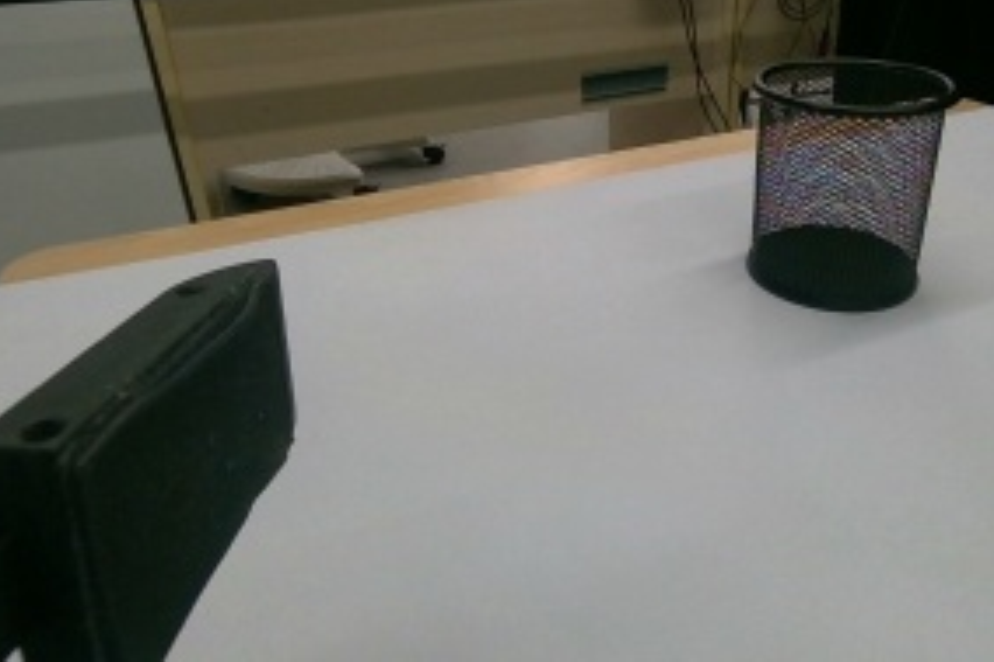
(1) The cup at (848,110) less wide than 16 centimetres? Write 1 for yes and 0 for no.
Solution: 1
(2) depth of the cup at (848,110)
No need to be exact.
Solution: 12 inches.
